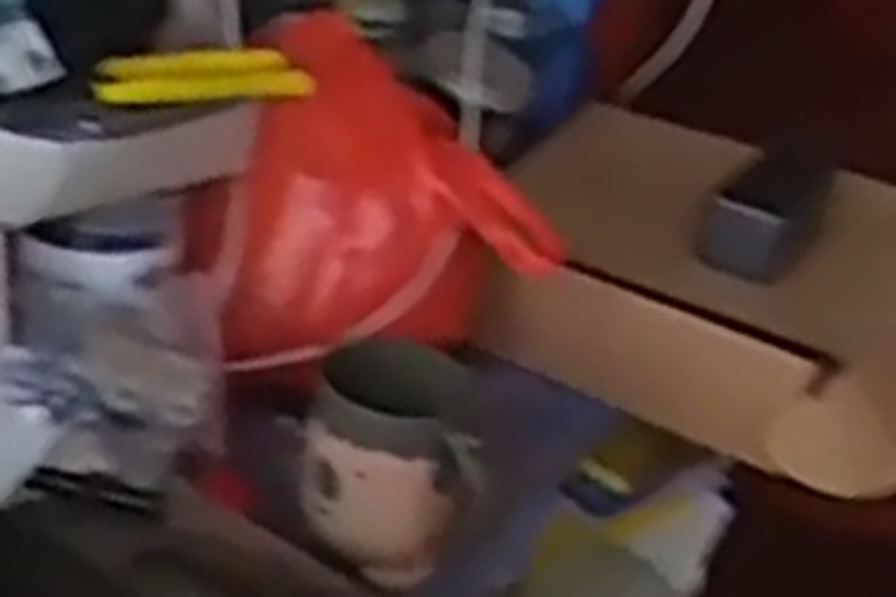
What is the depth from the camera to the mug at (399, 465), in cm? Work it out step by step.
Opposite edges: (394, 338), (394, 591)
Real size across the view ≈ 13.5 cm
Size in the image = 591 − 338 = 253 px
Focal length ≈ 1700 px
Depth = focal length × real size / size in the image = 1700 × 13.5 / 253 = 90.7 cm
